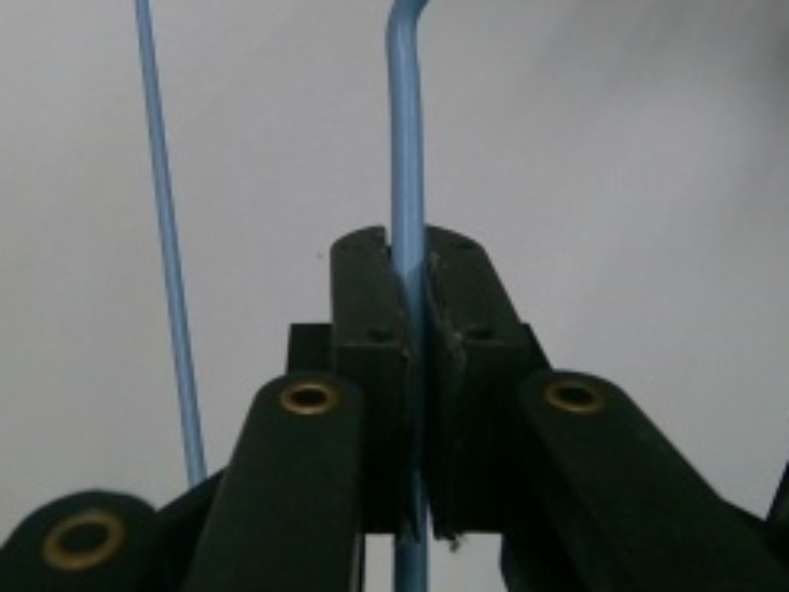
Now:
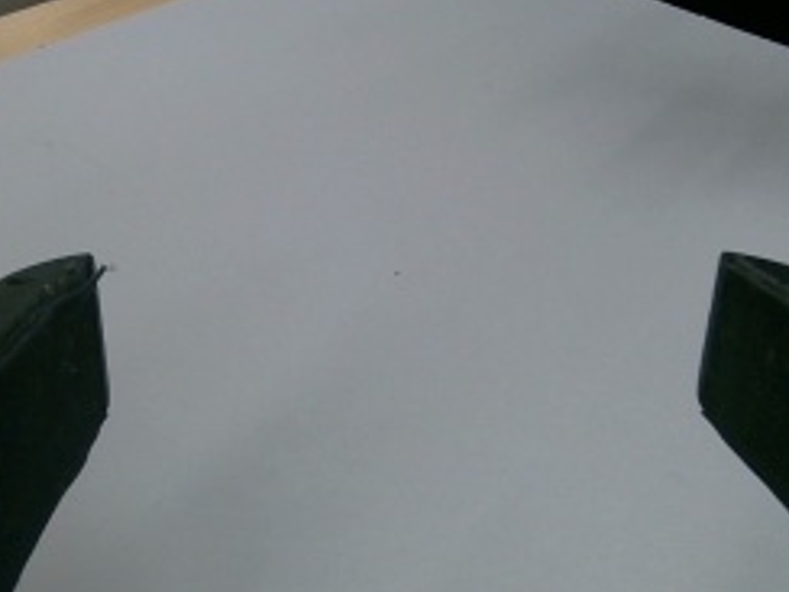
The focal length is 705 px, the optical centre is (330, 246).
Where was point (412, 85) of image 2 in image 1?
[308, 7]
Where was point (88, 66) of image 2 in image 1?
out of view
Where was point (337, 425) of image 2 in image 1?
hidden
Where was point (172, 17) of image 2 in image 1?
out of view
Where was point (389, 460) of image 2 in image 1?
hidden
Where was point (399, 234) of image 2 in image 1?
[313, 210]
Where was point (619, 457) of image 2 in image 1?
hidden
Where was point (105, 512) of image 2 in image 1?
hidden
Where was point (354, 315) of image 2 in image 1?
[280, 315]
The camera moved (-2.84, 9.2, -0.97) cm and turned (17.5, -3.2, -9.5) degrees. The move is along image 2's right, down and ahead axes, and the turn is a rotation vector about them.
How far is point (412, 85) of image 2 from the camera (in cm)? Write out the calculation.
In image 1: (308, 7)
Lens distortion: small
Corrected for the turn = (308, 7) rotated by (-17.5, 3.2, 9.5) degrees = (368, 233)
Disparity in y = 233 − 85 = 148 px
Pixels from centre = 233 − 246 = -13 px
Depth = (focal length × move down − pixels from centre × move ahead) ÷ disparity = (705 × 9.2 − (-13) × (-0.97)) ÷ 148 = (6486 − 12.61) ÷ 148 = 6473.39 ÷ 148 = 43.7 cm
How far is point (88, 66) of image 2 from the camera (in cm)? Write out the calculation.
In image 1: out of view, so can't triangulate
Depth ≈ 43.7 cm
